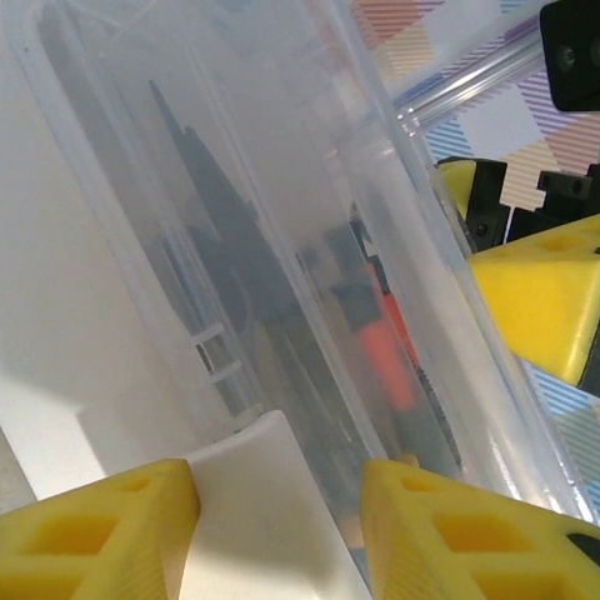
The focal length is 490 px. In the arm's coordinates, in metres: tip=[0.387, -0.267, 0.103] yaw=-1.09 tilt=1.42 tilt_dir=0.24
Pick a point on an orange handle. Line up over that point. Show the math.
Orange handle: at (384, 356)
Spot straight below the gripper: (274, 487)
Error right in the image ≈ 0.008 m
Error up in the image ≈ 0.026 m
Image right, in the arm's axes = (cos(yaw), sin(yaw)) = (cos(-1.09), sin(-1.09)) = (0.462, -0.887)
Image up, in the arm's axes = (-sin(yaw), cos(yaw)) = (0.887, 0.462)
Move = error right · image right + error up · image up = 0.008 · (0.462, -0.887) + 0.026 · (0.887, 0.462) = (0.027, 0.005) m
Goal = tip + move = (0.387, -0.267) + (0.027, 0.005) = (0.414, -0.262) m
Distance to move = √(0.027² + 0.005²) = 0.027 m
Lined up to begin with (within 0.02 m)? 0.027 ≥ 0.02, so no
